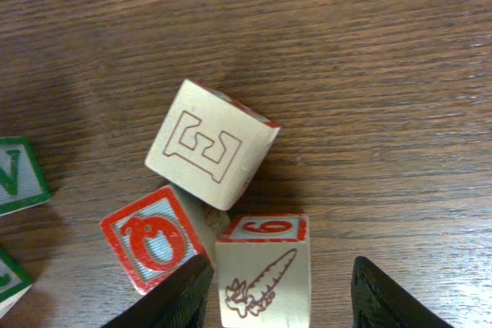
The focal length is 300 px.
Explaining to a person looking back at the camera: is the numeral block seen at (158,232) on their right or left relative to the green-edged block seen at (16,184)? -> left
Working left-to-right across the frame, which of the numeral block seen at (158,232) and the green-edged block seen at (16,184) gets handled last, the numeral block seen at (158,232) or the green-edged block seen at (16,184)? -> the numeral block
